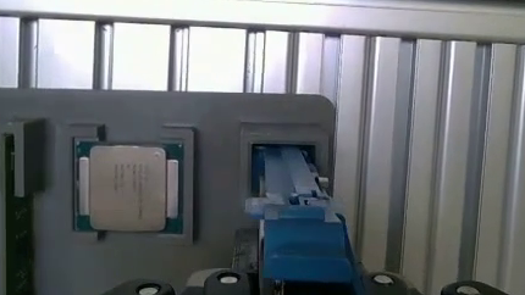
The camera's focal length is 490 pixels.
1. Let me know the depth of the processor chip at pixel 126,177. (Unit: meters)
Depth: 0.236 meters.
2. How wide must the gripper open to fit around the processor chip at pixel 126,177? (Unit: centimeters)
Just about 3.8 centimeters.
